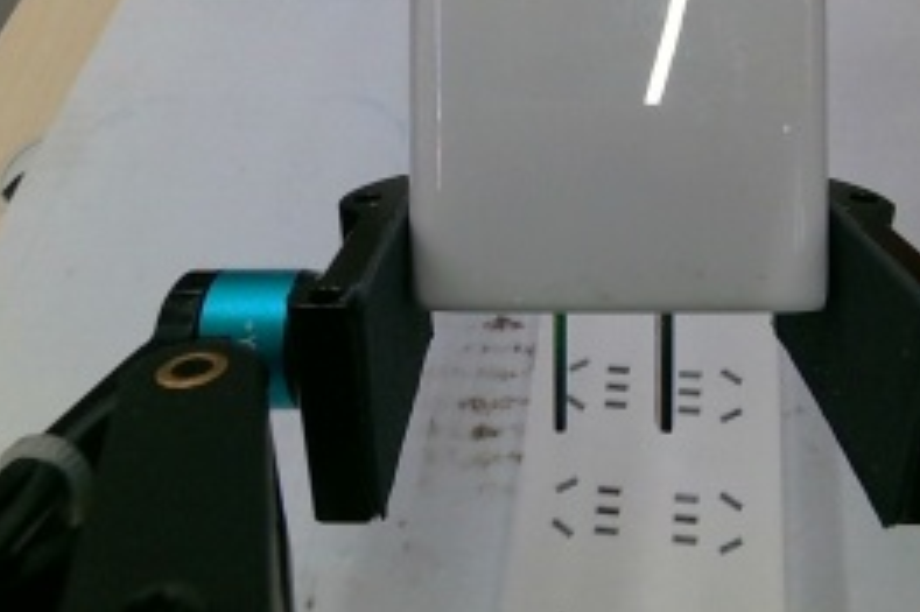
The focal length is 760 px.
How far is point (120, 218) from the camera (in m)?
0.366
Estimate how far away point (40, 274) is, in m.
0.355
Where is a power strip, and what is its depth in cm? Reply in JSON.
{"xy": [648, 522], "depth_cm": 24.0}
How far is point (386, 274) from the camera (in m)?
0.087
